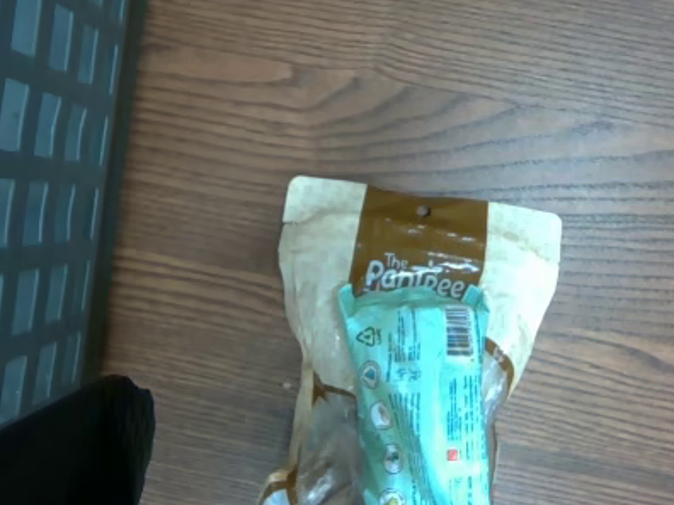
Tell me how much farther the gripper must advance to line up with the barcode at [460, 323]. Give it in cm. Approx. 15.1 centimetres
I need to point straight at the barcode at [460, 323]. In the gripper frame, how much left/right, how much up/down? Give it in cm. 2.5 centimetres right, 9.7 centimetres down
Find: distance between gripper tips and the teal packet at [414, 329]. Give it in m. Approx. 0.173 metres
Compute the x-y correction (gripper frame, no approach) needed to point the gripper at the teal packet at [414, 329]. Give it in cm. 0.3 centimetres right, 9.5 centimetres down
